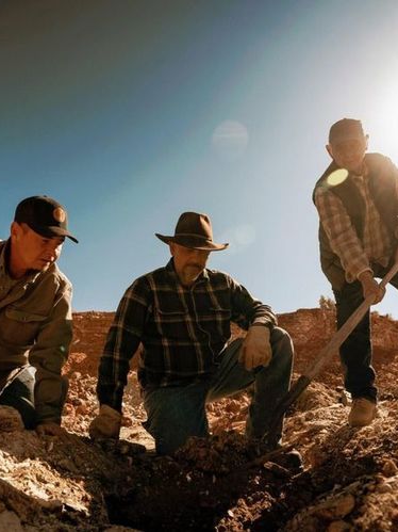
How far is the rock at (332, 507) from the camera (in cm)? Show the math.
Edges: (314, 514), (356, 501)
True size ≈ 16.2 cm
Apparent size = √((356 − 314)² + (514 − 501)²) = 44 px
Focal length ≈ 460 px
Distance from the camera = focal length × true size / apparent size = 460 × 16.2 / 44 = 169.4 cm
